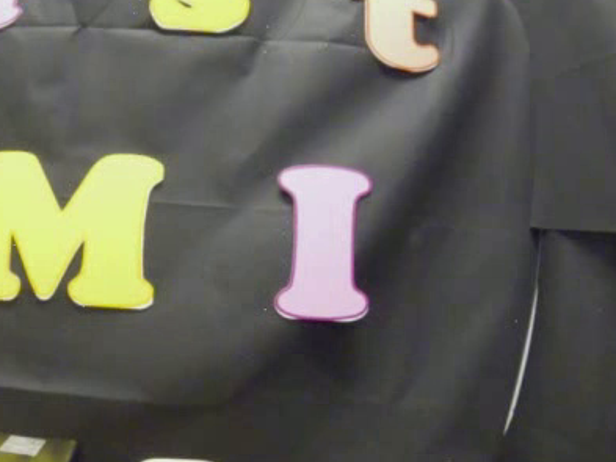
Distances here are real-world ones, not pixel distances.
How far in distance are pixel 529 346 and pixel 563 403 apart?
168 mm

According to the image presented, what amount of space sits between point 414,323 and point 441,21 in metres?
0.781

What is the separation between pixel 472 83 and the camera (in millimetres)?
1032

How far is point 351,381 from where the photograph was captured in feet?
2.837

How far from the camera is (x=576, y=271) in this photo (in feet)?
2.936

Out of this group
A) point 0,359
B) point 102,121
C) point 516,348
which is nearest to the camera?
point 0,359

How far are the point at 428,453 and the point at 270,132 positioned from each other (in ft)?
2.469

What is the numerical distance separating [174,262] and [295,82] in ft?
1.472

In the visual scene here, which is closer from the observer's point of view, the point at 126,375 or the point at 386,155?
the point at 126,375

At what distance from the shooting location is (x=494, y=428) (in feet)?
3.080

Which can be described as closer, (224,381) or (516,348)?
(224,381)

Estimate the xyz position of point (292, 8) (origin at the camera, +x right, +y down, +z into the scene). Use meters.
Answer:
(-0.002, -0.537, 0.974)

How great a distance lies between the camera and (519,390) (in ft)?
3.119

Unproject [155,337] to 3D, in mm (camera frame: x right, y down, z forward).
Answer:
(-249, 198, 785)

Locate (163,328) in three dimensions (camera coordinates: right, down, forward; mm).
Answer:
(-237, 180, 792)

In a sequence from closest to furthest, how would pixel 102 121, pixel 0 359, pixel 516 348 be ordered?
pixel 0 359
pixel 102 121
pixel 516 348

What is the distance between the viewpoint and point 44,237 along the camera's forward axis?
766 mm

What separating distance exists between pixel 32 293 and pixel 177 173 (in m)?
0.344

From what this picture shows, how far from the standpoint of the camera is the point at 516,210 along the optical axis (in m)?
1.018

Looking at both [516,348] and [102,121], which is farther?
[516,348]

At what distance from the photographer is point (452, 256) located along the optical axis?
955 mm

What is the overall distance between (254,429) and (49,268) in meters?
0.477

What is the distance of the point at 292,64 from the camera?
0.938 m
